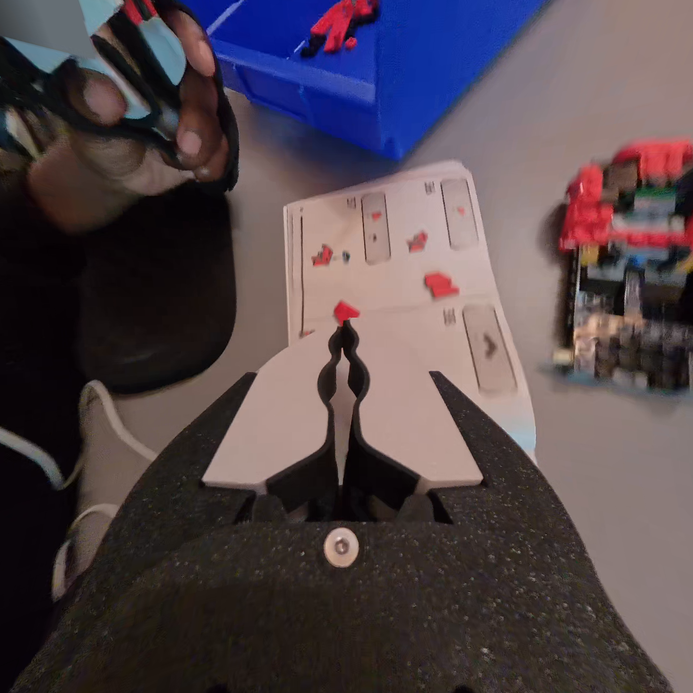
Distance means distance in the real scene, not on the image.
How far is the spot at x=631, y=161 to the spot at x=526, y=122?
That's roughly 7.6 cm.
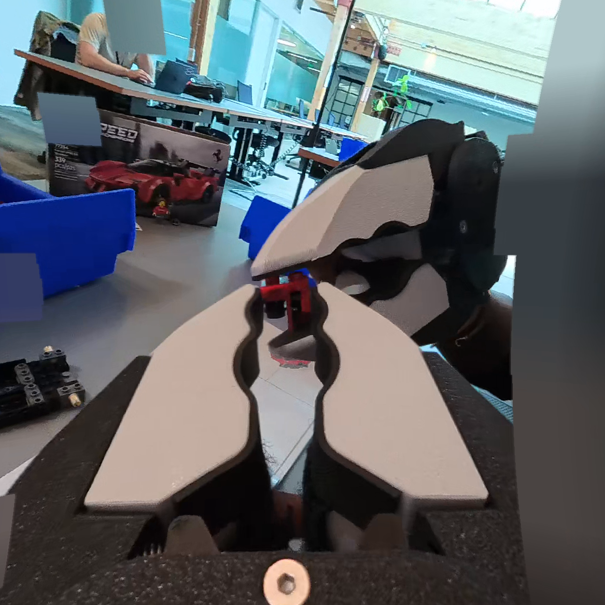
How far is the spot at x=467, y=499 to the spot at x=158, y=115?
That's roughly 292.3 cm.
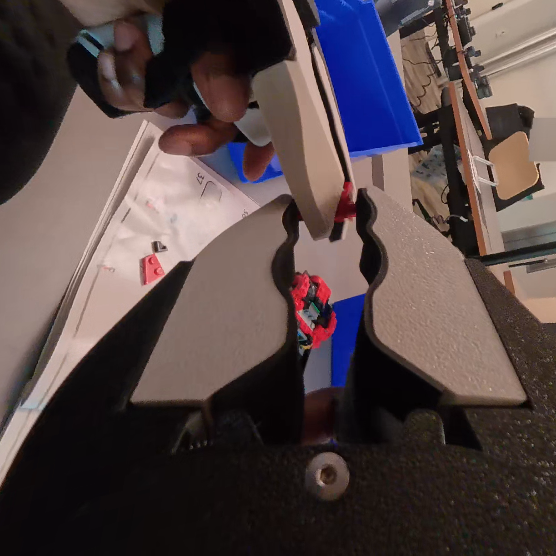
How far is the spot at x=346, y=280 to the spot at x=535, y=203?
That's roughly 509.4 cm.
